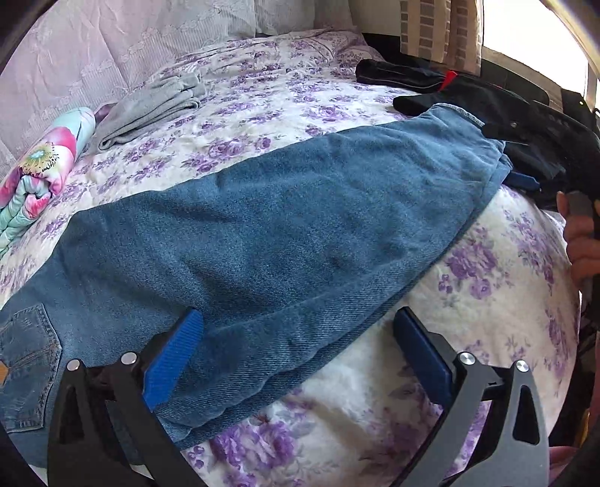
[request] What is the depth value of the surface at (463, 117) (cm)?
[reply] ~20.5 centimeters
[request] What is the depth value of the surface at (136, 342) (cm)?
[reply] ~8.7 centimeters
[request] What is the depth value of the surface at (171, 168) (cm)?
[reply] ~21.9 centimeters
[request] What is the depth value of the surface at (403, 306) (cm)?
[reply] ~10.4 centimeters
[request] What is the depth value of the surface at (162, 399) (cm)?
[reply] ~5.7 centimeters
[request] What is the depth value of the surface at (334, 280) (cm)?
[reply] ~10.5 centimeters
